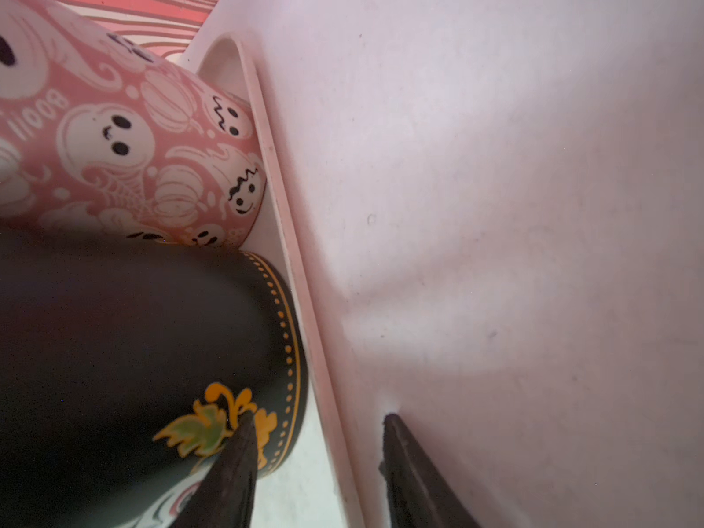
[INFO] pixel (457, 390) observed depth: 8.8 centimetres
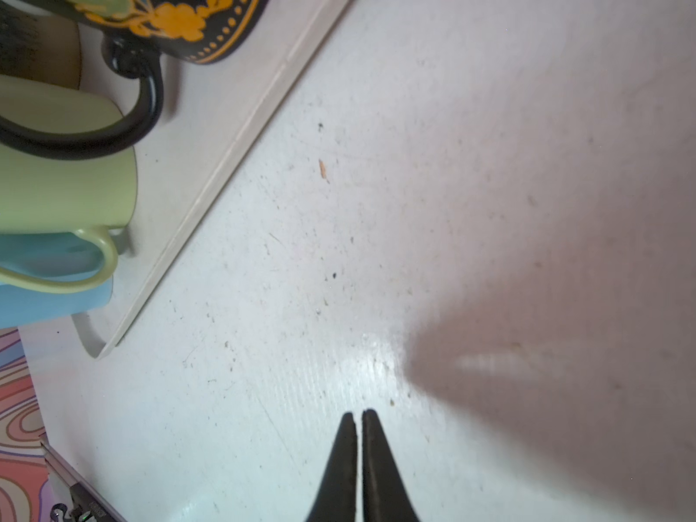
[INFO] pixel (418, 71) observed depth: 8.4 centimetres
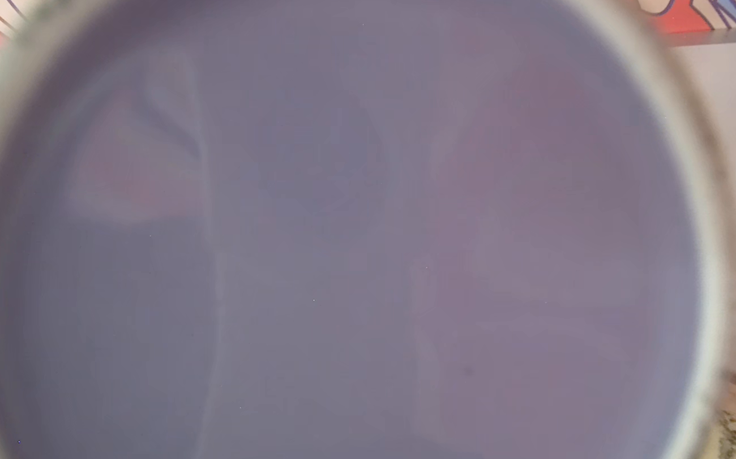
[INFO] pixel (702, 17) observed depth: 48.5 centimetres
